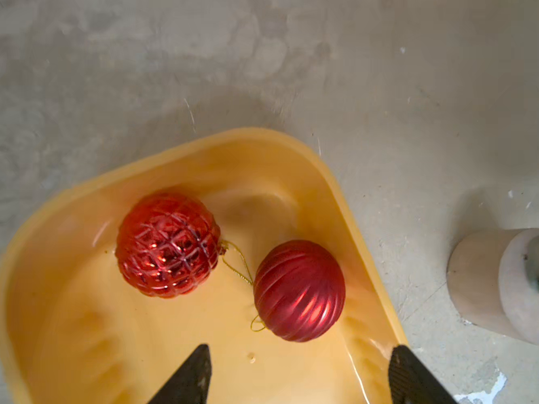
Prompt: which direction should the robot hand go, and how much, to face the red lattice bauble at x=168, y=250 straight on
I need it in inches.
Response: You'd go 3 inches left and 0 inches up.

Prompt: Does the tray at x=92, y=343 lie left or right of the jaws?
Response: The tray? left.

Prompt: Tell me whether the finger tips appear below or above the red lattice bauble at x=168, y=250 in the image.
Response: The finger tips appear below the red lattice bauble at x=168, y=250 in the image.

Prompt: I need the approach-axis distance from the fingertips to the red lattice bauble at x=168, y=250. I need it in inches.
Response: About 2 inches along the axis.

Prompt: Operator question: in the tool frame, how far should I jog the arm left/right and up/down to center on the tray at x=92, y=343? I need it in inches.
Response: Go 5 inches left and 2 inches down.

